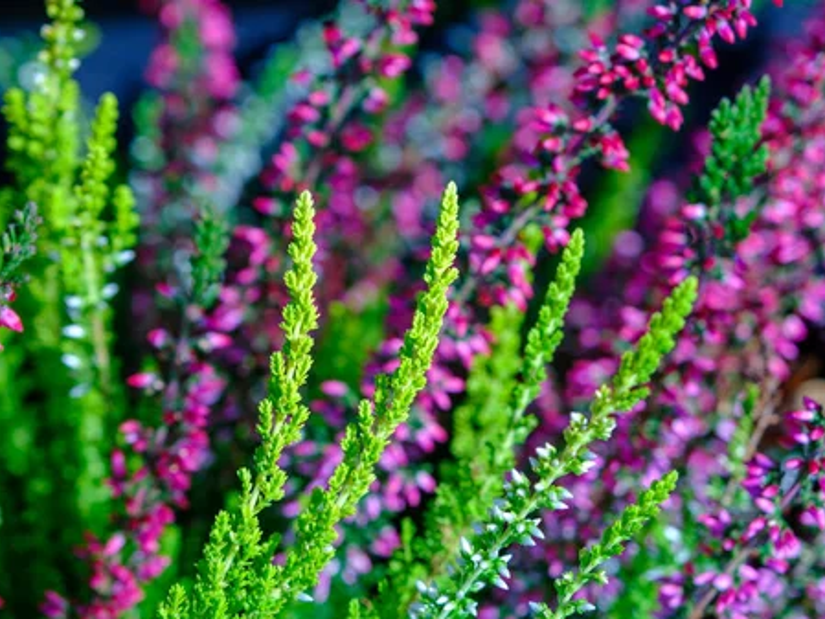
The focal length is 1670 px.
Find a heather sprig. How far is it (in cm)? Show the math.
Pixel: (375, 416)
Opposite edges: (280, 607), (452, 184)
Size in the image = √((452 − 280)² + (607 − 184)²) = 457 px
Real size ≈ 8.5 cm
Depth = focal length × real size ÷ size in the image = 1670 × 8.5 ÷ 457 = 31.1 cm
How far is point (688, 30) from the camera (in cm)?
35.5
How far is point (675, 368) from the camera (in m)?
0.398
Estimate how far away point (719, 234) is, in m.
0.380
